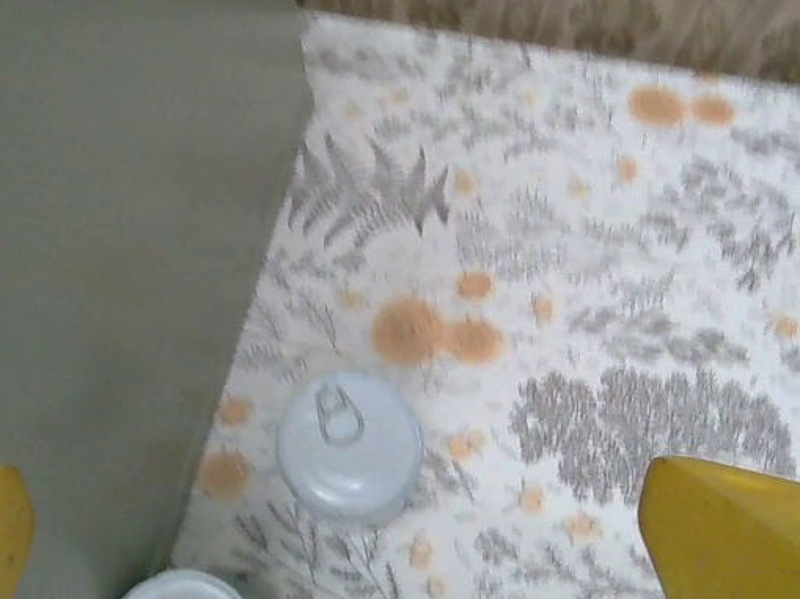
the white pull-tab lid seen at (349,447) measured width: 7cm
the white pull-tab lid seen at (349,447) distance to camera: 31cm
